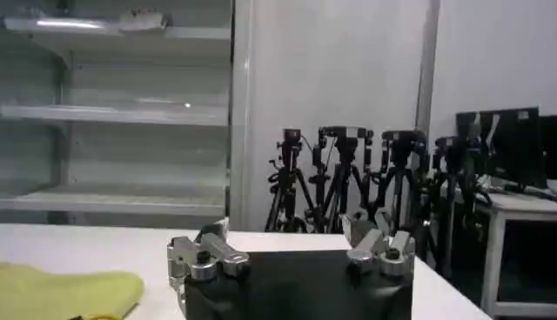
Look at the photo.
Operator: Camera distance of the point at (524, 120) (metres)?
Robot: About 1.28 m.
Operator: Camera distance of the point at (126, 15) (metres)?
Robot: About 1.12 m.
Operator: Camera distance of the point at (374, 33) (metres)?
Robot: About 1.70 m.
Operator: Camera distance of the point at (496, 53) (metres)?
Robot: About 1.74 m.
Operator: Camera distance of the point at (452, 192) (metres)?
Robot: About 1.32 m.
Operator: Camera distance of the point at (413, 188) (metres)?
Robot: About 1.25 m.
